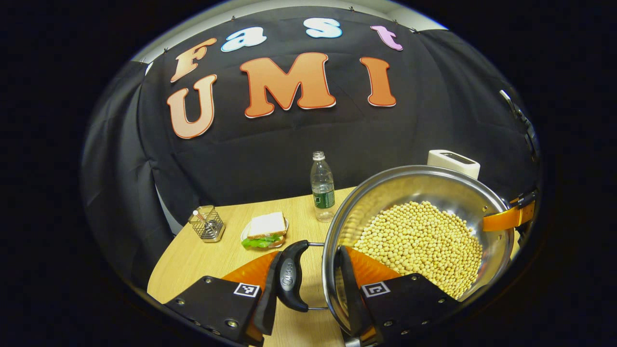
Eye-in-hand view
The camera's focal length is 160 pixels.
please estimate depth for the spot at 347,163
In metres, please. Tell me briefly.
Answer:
Close to 0.566 metres.
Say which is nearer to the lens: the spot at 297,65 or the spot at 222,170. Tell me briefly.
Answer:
The spot at 297,65 is closest.
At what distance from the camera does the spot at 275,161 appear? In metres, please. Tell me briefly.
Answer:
Somewhere near 0.539 metres.
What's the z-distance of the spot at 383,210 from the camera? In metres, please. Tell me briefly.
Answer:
Maybe 0.180 metres.
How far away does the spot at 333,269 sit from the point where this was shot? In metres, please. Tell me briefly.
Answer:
That's 0.091 metres.
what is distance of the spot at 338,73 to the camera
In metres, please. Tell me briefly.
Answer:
Looks like 0.406 metres.
